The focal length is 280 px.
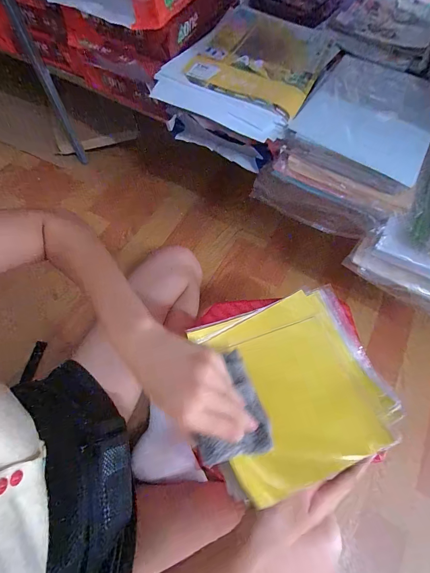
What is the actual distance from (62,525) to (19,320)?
1.517 feet

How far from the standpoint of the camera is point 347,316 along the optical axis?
42.0 cm

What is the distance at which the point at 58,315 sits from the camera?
2.185 feet

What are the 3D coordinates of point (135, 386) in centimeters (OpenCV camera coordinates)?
(-15.8, 19.9, 56.0)

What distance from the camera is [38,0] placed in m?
0.510

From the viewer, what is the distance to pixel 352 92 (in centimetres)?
51.9

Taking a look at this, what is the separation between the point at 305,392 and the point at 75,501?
0.310m

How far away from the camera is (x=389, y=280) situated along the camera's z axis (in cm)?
51.2

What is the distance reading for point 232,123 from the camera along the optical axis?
43.1 centimetres

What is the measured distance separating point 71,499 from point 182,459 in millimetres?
206

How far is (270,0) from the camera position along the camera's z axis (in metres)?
0.591

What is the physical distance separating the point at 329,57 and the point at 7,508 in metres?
0.788

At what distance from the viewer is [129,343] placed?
268 mm

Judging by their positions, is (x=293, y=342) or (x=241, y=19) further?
(x=241, y=19)

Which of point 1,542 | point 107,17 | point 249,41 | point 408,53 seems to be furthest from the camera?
point 408,53

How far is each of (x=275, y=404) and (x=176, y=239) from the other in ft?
1.829

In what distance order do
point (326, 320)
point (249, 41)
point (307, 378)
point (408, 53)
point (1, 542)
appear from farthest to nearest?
point (408, 53) > point (249, 41) > point (326, 320) > point (307, 378) > point (1, 542)

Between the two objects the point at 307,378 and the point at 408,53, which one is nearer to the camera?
the point at 307,378

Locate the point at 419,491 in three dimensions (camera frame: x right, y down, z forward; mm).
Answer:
(402, 405, 551)

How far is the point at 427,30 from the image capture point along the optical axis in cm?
59.6

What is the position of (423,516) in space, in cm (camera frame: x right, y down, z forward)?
(39.4, 43.6, 53.0)

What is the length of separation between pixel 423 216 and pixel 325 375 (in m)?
0.291

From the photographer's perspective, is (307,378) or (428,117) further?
(428,117)
